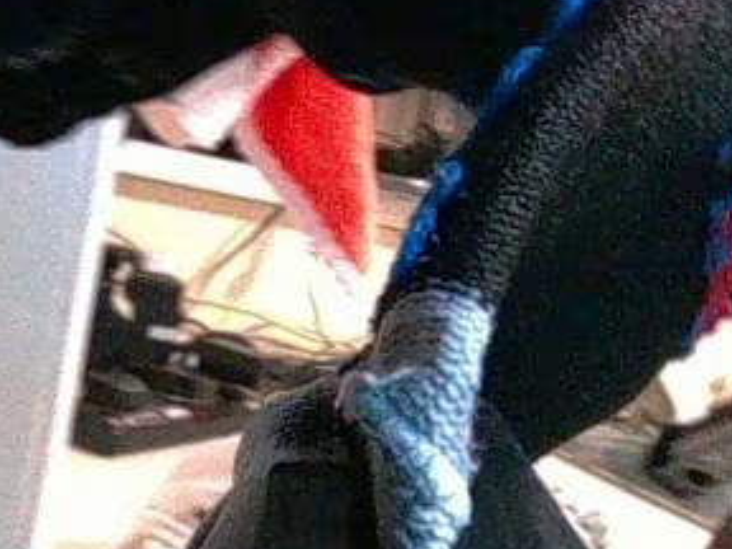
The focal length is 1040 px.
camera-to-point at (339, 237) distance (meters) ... 0.47
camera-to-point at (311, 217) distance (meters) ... 0.47
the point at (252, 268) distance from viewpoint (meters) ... 0.98
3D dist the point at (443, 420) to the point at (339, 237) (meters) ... 0.41
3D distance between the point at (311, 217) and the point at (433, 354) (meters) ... 0.40
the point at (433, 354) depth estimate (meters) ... 0.07
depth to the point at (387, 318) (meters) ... 0.08
